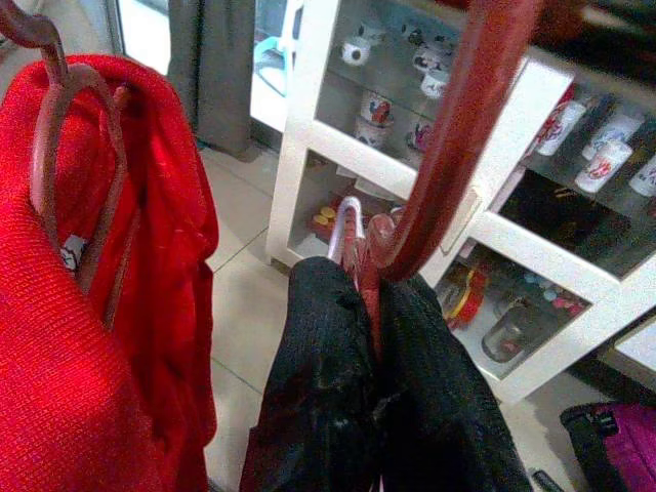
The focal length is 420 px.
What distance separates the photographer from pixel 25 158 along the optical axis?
0.426ft

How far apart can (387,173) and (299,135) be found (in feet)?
0.67

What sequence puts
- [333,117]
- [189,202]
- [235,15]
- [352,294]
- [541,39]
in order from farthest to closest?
[235,15] > [333,117] > [189,202] > [352,294] > [541,39]

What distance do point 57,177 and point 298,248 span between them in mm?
1019

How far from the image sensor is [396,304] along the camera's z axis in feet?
0.23

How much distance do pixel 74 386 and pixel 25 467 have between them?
0.02 metres

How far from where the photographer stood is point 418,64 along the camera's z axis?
722 mm

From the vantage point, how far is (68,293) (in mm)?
119

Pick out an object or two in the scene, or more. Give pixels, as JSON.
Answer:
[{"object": "red hanger", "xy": [451, 134]}]

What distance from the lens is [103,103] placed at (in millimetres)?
167

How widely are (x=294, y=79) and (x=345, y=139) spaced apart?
0.498ft

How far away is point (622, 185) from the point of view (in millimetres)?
650

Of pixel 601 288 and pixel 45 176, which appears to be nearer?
pixel 45 176

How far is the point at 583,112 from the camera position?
0.61 m

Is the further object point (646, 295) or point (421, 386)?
point (646, 295)

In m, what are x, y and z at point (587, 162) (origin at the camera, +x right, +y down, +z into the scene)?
(0.422, -0.128, 0.656)

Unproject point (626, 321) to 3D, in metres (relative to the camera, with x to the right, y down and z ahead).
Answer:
(0.491, 0.130, 0.663)

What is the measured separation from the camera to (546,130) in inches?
25.65
